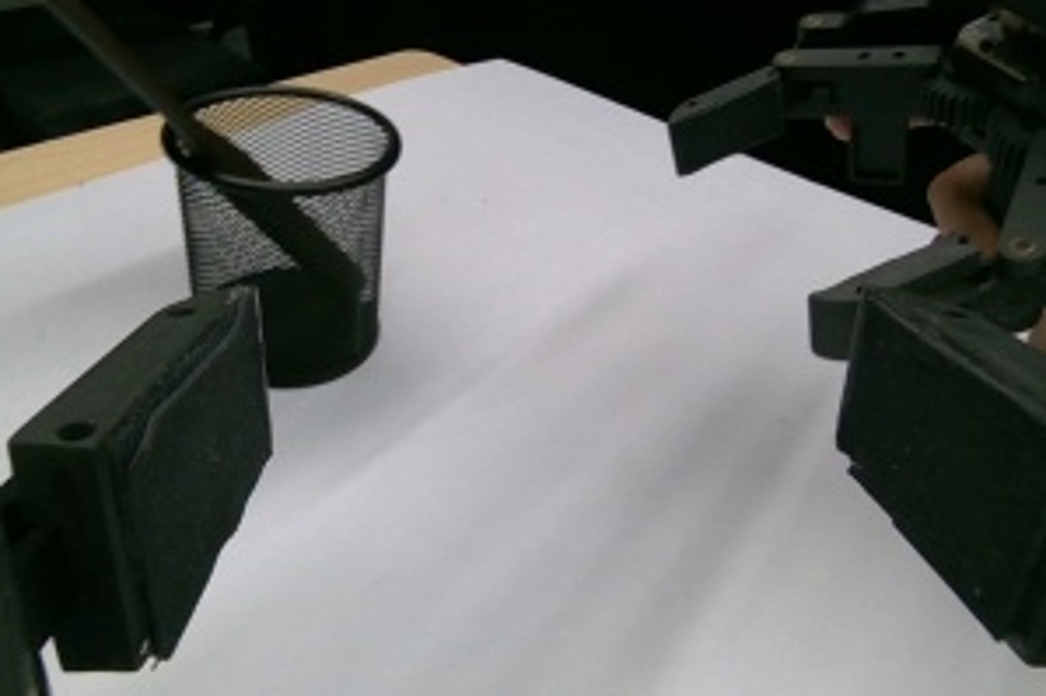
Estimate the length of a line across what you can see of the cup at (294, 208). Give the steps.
True size: about 12.9 cm
Opposite edges: (270, 85), (329, 380)
Apparent size = sqrt((329 - 270)^2 + (380 - 85)^2) = 301 px
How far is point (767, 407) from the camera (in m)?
0.365
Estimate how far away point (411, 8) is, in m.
1.441
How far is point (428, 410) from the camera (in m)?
0.329
